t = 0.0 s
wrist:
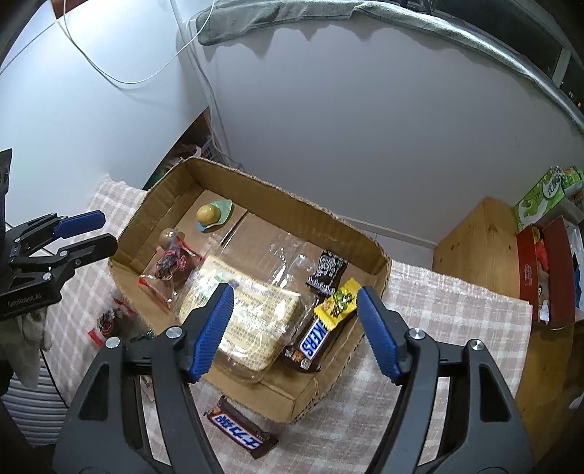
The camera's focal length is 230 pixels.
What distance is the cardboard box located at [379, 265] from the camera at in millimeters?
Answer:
189
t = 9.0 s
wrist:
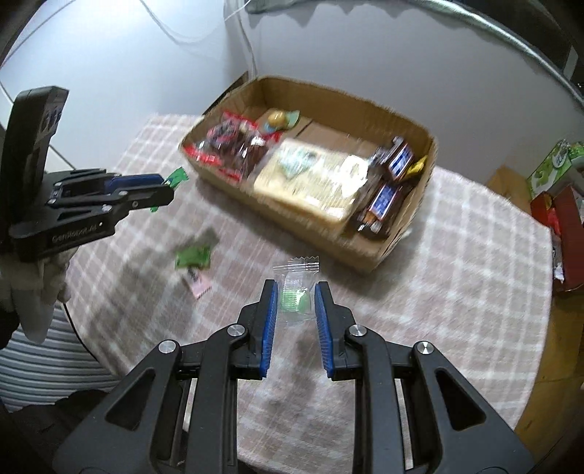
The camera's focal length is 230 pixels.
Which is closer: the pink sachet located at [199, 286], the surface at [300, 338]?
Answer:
surface at [300, 338]
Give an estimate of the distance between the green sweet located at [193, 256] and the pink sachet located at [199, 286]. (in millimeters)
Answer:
35
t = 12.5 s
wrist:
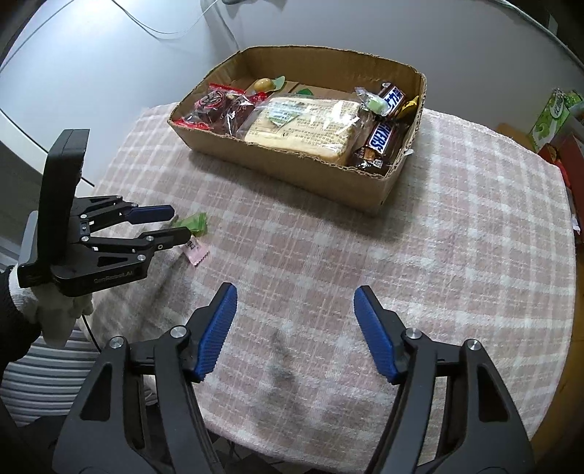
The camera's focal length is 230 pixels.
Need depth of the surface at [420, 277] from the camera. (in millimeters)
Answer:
160
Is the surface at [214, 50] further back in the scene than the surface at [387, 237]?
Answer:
Yes
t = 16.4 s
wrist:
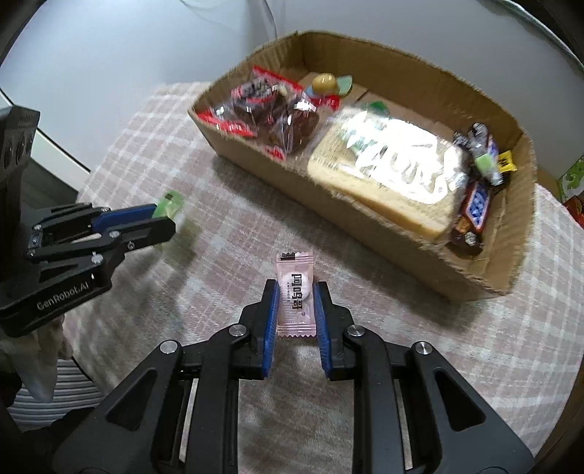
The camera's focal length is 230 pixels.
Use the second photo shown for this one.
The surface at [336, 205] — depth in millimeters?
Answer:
195
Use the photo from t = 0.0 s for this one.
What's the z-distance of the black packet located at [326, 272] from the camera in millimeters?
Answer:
207
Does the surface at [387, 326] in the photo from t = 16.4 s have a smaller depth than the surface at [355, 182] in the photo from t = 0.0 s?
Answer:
Yes
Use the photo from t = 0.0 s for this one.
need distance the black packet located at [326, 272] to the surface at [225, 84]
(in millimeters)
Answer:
612
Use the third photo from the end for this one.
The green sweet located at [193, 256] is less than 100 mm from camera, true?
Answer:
No
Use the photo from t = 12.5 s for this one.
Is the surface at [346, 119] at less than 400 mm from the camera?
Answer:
Yes
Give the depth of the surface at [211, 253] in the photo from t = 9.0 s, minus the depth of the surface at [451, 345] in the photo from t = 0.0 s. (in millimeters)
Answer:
173
